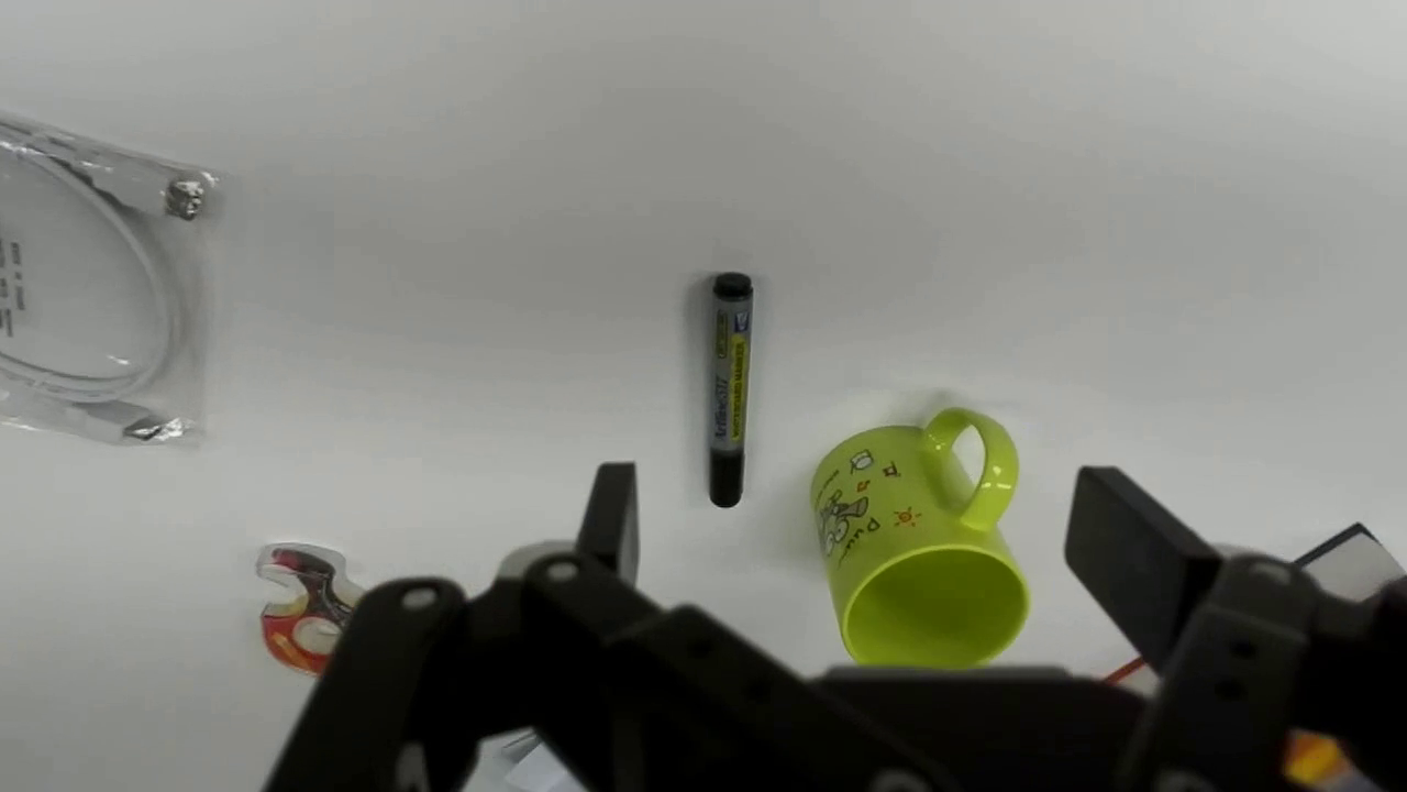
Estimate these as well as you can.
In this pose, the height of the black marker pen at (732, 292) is 1.8 cm.
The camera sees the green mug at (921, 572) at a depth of 41.0 cm.
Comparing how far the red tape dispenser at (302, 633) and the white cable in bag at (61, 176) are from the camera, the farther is the red tape dispenser.
